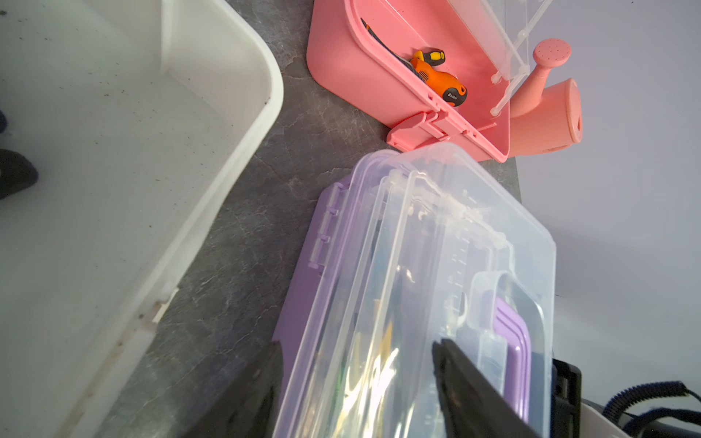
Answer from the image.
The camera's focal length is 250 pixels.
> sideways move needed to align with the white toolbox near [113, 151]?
128 millimetres to the left
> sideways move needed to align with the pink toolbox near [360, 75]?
6 millimetres to the right
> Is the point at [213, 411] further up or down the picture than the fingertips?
Down
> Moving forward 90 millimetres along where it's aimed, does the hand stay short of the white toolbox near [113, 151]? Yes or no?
No
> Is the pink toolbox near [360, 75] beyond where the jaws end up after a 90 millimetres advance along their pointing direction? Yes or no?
Yes
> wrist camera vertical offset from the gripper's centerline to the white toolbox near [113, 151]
58 millimetres up
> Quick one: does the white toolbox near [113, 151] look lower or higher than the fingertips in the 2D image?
Higher
